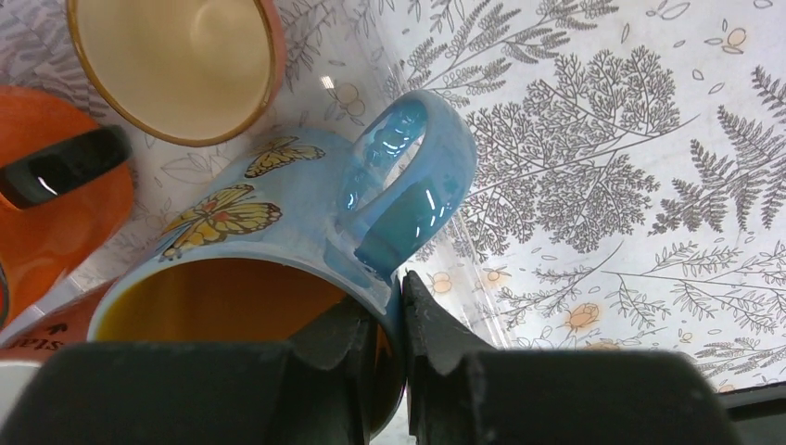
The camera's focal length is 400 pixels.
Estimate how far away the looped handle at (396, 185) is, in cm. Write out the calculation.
True span ≈ 4.5 cm
Edge pixels: (345, 237), (461, 120)
Span in pixels = √((461 - 345)² + (237 - 120)²) = 165 px
Depth = focal length · true span / span in pixels = 400 · 4.5 / 165 = 10.9 cm
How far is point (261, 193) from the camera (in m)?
0.112
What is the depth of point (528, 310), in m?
0.246
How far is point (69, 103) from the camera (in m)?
0.183
